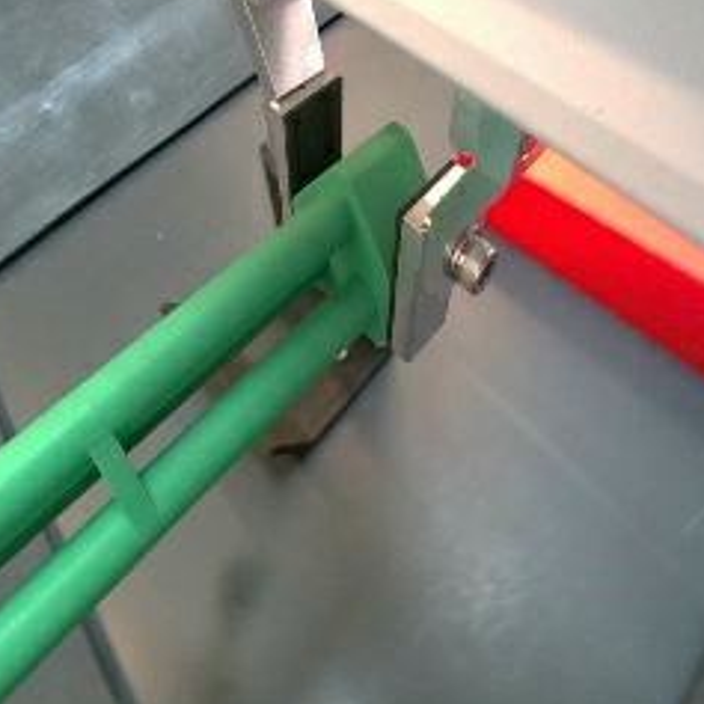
nearer item, pixel column 105, row 185 vs pixel column 553, row 607:
pixel column 553, row 607
depth of pixel column 307, row 221:
12.4 centimeters
depth excess of pixel column 684, row 319 over pixel column 218, row 325:
17.8 centimeters
camera depth of pixel column 384, row 565:
26.2 centimeters
pixel column 188, row 150 depth (from camera):
44.4 centimeters
real distance pixel column 684, row 319 to pixel column 553, row 607:
15.8 centimeters
